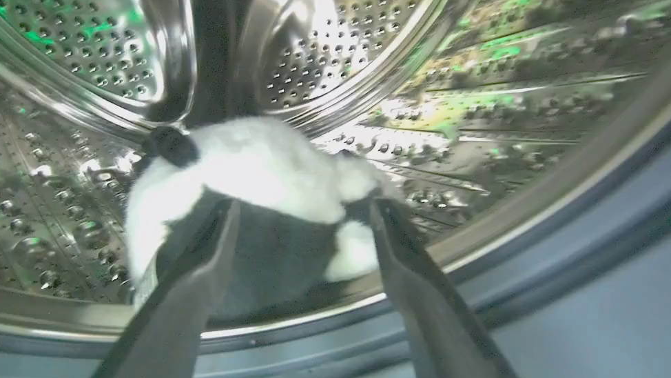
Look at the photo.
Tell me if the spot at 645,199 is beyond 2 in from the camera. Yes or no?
yes

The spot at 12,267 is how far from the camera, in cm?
Roughly 13.4 cm from the viewpoint.

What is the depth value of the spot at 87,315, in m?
Around 0.143 m.

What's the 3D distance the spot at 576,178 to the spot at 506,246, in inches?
Somewhere around 1.6 in.

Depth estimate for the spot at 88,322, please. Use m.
Estimated at 0.141 m.

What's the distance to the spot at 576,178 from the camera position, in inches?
Depth: 6.0 in.

